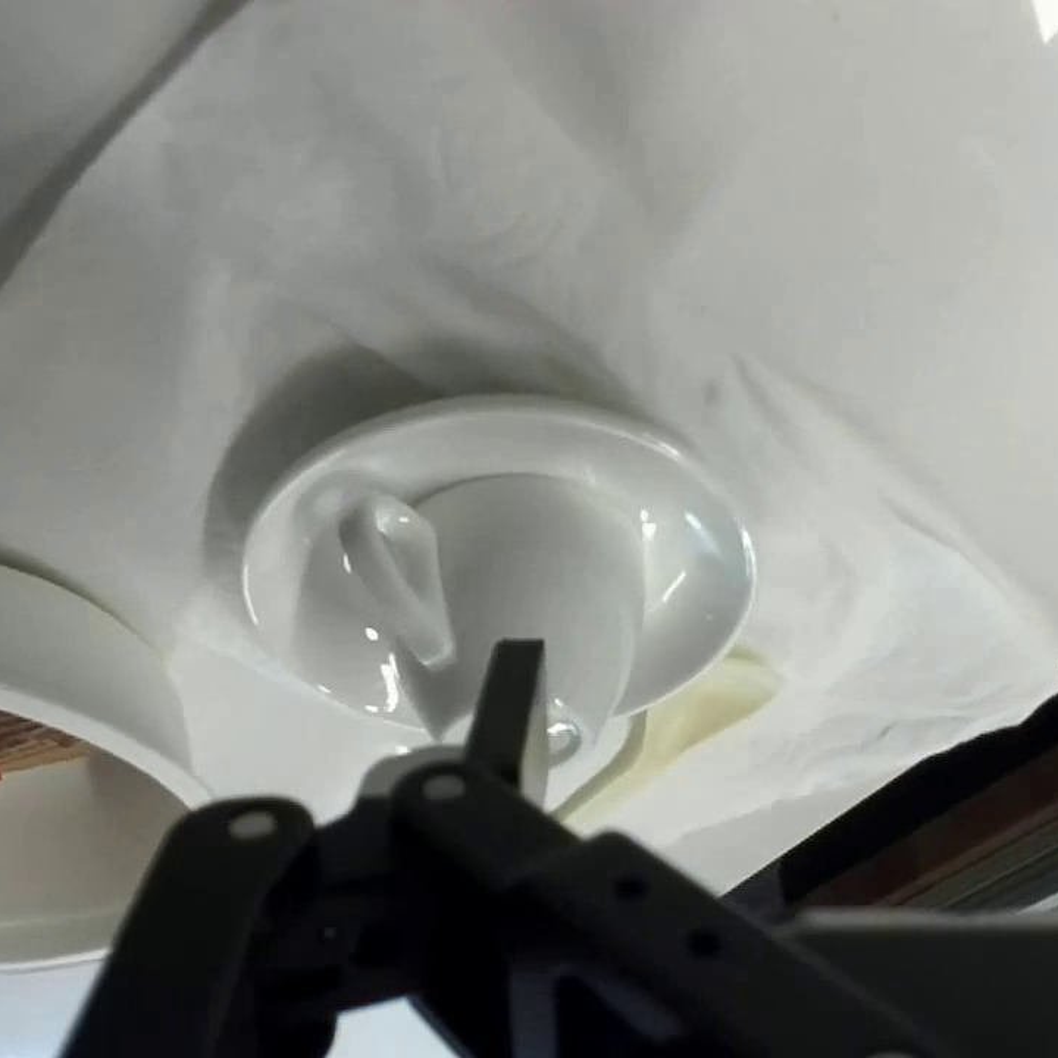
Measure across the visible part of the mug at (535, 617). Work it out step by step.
Actual size ≈ 5.7 cm
Edge pixels: (394, 638), (644, 602)
Apparent size = sqrt((644 - 394)^2 + (638 - 602)^2) = 253 px
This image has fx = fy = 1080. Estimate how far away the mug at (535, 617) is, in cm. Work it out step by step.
Distance from the camera = focal length * actual size / apparent size = 1080 * 5.7 / 253 = 24.3 cm
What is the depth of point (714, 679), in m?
0.31
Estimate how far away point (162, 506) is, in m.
0.24
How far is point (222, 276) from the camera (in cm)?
20.1
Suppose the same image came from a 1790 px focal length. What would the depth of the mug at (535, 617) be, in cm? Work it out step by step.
Distance from the camera = focal length * actual size / apparent size = 1790 * 5.7 / 253 = 40.3 cm
